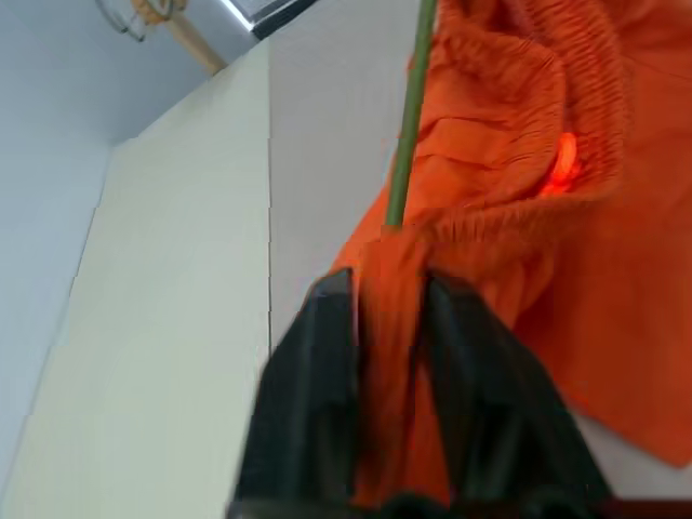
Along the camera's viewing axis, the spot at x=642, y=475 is 7.1 inches out.
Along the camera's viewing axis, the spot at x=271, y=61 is 24.4 inches out.
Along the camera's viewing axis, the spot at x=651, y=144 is 9.0 inches out.
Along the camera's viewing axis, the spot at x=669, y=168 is 8.7 inches out.
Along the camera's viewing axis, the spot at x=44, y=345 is 21.7 inches out.
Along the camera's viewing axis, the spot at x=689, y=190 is 8.3 inches out.
